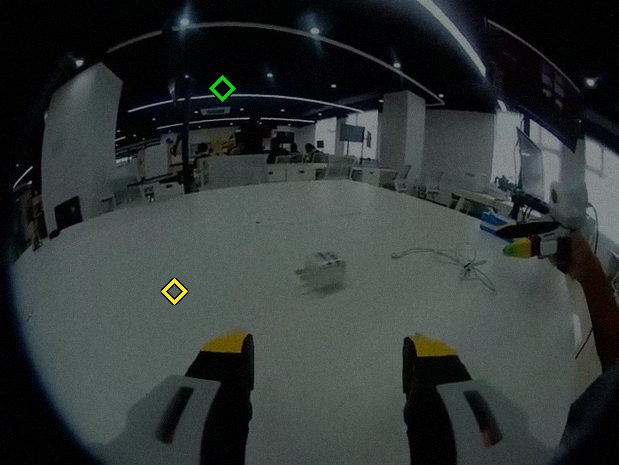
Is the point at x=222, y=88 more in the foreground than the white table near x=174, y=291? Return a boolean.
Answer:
false
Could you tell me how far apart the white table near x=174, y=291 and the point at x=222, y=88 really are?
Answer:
About 197.6 in.
